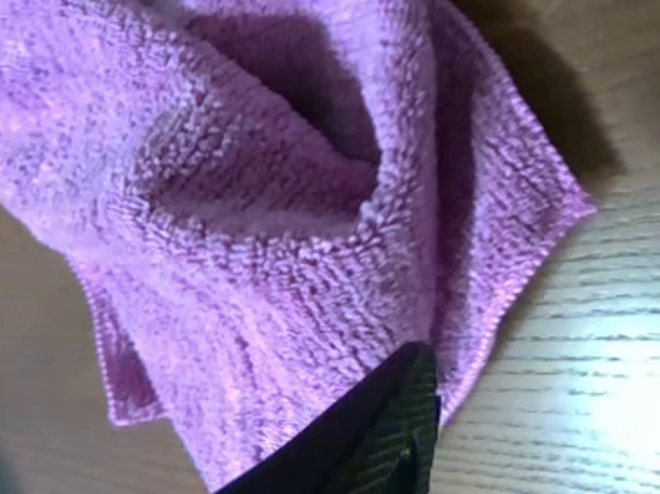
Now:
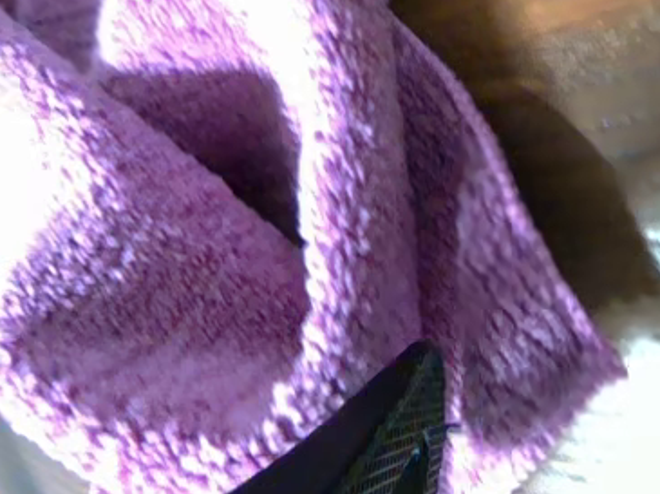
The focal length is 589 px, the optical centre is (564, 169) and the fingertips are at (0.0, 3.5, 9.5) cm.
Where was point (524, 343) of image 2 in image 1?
[525, 185]
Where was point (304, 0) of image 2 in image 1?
out of view
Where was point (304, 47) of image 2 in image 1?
out of view
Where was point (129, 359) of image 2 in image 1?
[232, 211]
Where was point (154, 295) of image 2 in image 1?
[244, 170]
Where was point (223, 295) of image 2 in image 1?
[293, 174]
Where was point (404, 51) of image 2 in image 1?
[427, 1]
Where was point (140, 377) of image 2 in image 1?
[247, 218]
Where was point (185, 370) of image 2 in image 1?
[276, 218]
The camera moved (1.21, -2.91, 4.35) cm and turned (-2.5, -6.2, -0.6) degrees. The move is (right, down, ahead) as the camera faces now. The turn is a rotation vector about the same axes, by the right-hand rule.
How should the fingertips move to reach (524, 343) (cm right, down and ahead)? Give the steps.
Same point in image 1: (525, 185)
Lens distortion: small
With the camera's turn undone = (525, 185) rotated by (2.5, 6.2, 0.6) degrees = (589, 159)
Parallax in y = 159 - 343 = -184 px
Pixels from centre = 159 - 169 = -10 px
Depth = (focal length × move down - pixels from centre × move ahead) / parallax = (589 × (-2.91) - (-10) × 4.35) / (-184) = (-1713.99 - (-43.5)) / (-184) = -1670.49 / (-184) = 9.1 cm
Right of the camera = (x - centre x) × depth / focal length = (524 - 564) × 9.1 / 589 = -0.6 cm
Down from the camera = (y - centre y) × depth / focal length = (343 - 169) × 9.1 / 589 = 2.7 cm
From the fingertips = (right, down, depth) - fingertips = (-0.6, 2.7, 9.1) - (0.0, 3.5, 9.5) = (-0.6, -0.8, -0.4) cm
Between the fingers? yes
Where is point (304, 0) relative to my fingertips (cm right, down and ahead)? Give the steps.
Same point in image 1: out of view, so can't triangulate
Depth by eye ≈ 9.7 cm
Right of the camera = (x - centre x) × depth / focal length = (304 - 564) × 9.7 / 589 = -4.3 cm
Down from the camera = (y - centre y) × depth / focal length = (0 - 169) × 9.7 / 589 = -2.8 cm
From the fingertips = (right, down, depth) - fingertips = (-4.3, -2.8, 9.7) - (0.0, 3.5, 9.5) = (-4.3, -6.3, 0.2) cm
Between the fingers? no
